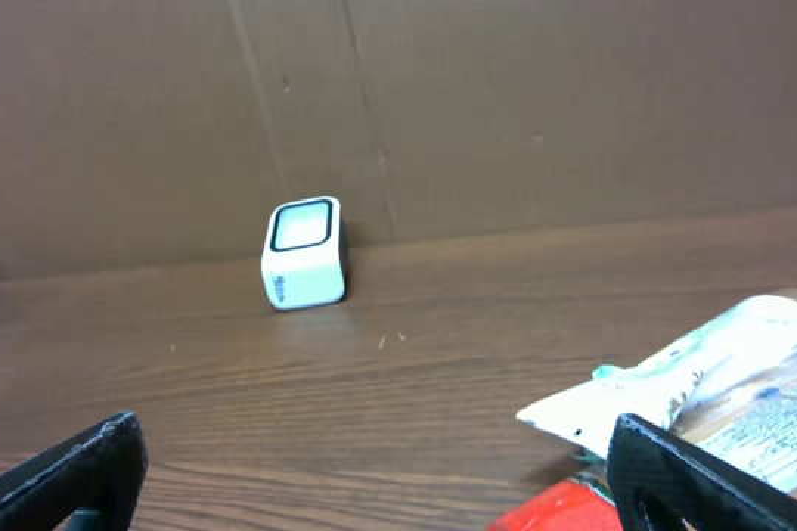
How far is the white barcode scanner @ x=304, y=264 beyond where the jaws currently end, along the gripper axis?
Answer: approximately 0.40 meters
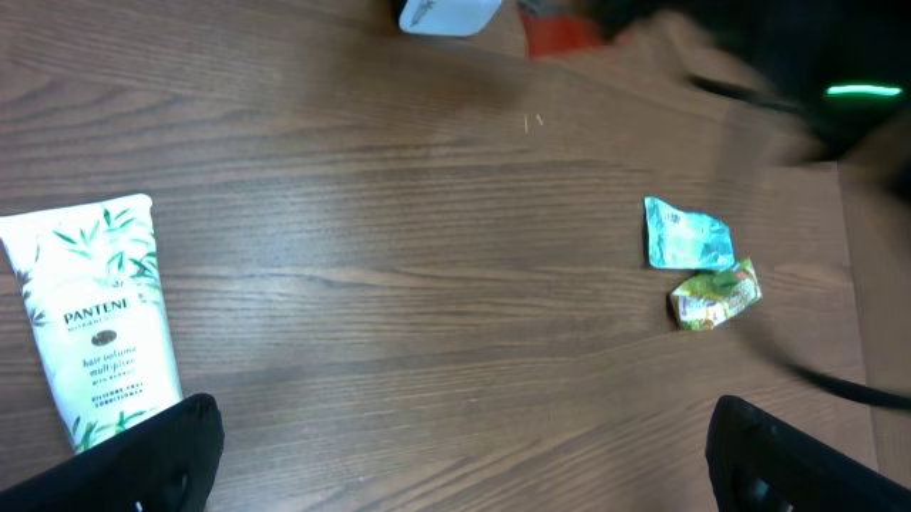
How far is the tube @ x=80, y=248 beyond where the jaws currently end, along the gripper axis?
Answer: approximately 0.17 meters
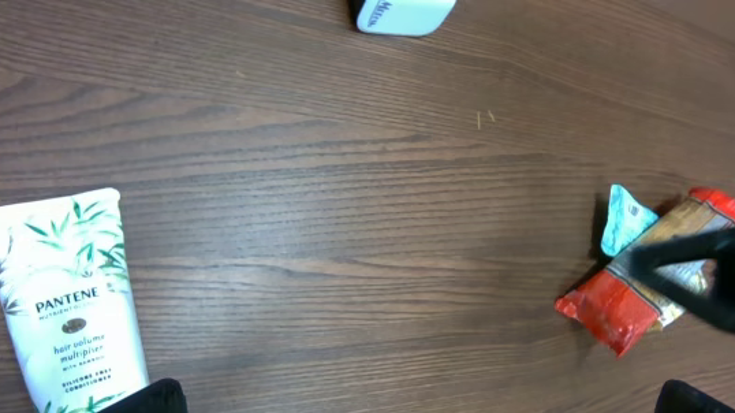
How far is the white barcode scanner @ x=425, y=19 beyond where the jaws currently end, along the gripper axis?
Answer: approximately 0.39 meters
